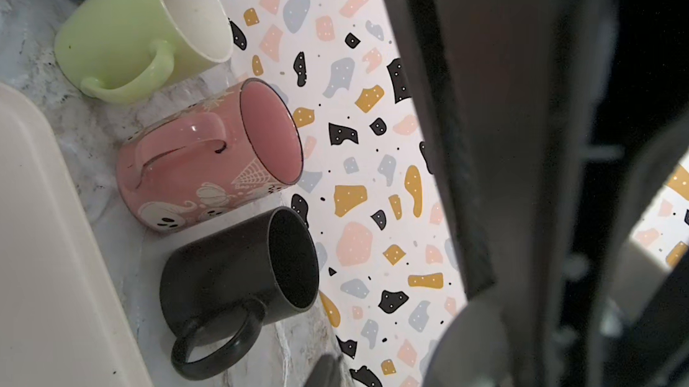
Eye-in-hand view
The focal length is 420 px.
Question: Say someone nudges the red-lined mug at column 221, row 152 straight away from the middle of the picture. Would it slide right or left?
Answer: left

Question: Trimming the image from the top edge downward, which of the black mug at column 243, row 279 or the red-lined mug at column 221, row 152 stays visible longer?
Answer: the black mug

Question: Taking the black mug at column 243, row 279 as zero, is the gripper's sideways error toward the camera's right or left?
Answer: right

